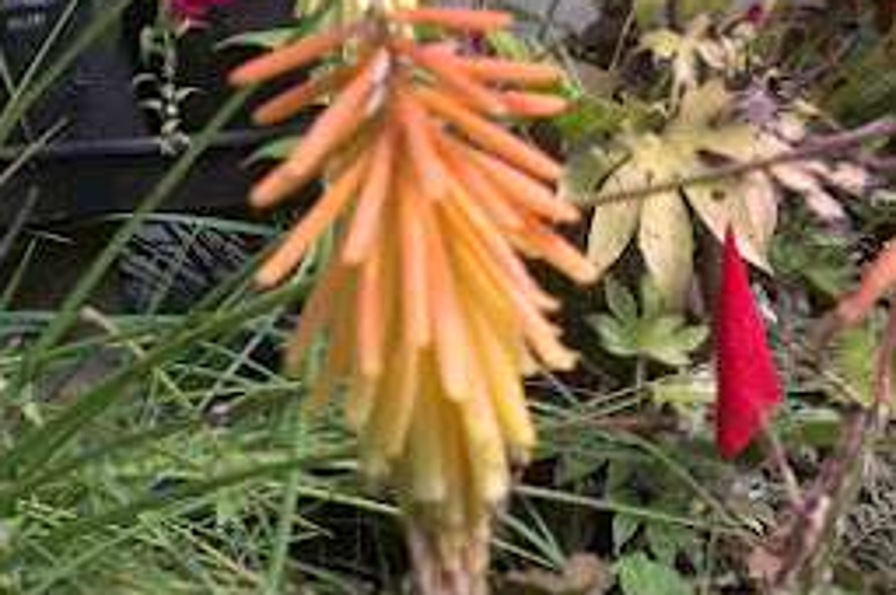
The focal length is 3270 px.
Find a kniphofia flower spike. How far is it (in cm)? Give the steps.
Position in the image: (421, 246)
Endpoints: (393, 15), (463, 533)
Span in the image = √((463 − 393)² + (533 − 15)²) = 523 px
Actual span ≈ 10.7 cm
Depth = focal length × actual span ÷ span in the image = 3270 × 10.7 ÷ 523 = 66.9 cm
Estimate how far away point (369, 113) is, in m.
0.662
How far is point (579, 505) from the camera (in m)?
1.326
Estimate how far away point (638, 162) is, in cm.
127.6
